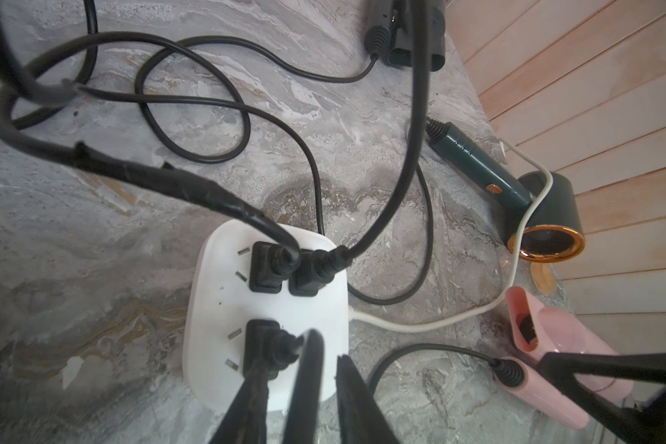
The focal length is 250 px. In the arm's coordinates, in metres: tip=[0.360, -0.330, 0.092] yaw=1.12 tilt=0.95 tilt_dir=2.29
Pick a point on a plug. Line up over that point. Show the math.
Plug: pixel (261, 346)
Where the gripper would land: (303, 367)
Error right in the image ≈ -0.006 m
Error up in the image ≈ 0.006 m
Image right, in the arm's axes = (cos(yaw), sin(yaw)) = (cos(1.12), sin(1.12)) = (0.436, 0.900)
Image up, in the arm's axes = (-sin(yaw), cos(yaw)) = (-0.900, 0.436)
Move = error right * image right + error up * image up = -0.006 * (0.436, 0.900) + 0.006 * (-0.900, 0.436) = (-0.008, -0.003) m
New position = tip + move = (0.360, -0.330) + (-0.008, -0.003) = (0.352, -0.333) m
Length of the move = sqrt((-0.008)^2 + (-0.003)^2) = 0.009 m
Lined up to begin with (within 0.02 m)? 0.009 < 0.02, so yes
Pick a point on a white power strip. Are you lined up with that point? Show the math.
White power strip: pixel (223, 307)
Where the gripper would land: (303, 367)
Error right in the image ≈ -0.023 m
Error up in the image ≈ 0.023 m
Image right, in the arm's axes = (cos(yaw), sin(yaw)) = (cos(1.12), sin(1.12)) = (0.436, 0.900)
Image up, in the arm's axes = (-sin(yaw), cos(yaw)) = (-0.900, 0.436)
Move = error right * image right + error up * image up = -0.023 * (0.436, 0.900) + 0.023 * (-0.900, 0.436) = (-0.031, -0.011) m
New position = tip + move = (0.360, -0.330) + (-0.031, -0.011) = (0.329, -0.341) m
Length of the move = sqrt((-0.031)^2 + (-0.011)^2) = 0.033 m
Lined up (within 0.02 m)? 0.033 >= 0.02, so no
